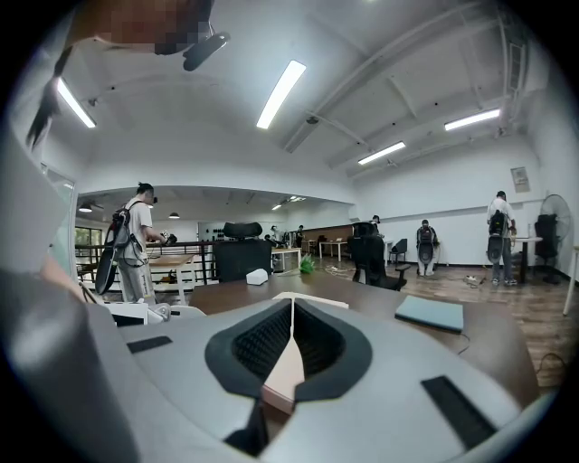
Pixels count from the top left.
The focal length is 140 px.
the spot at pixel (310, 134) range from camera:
2939 mm
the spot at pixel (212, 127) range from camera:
2560 mm
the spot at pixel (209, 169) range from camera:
2578 mm
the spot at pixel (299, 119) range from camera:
2554 mm
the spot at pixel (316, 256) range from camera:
6234 mm
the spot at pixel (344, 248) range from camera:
5463 mm
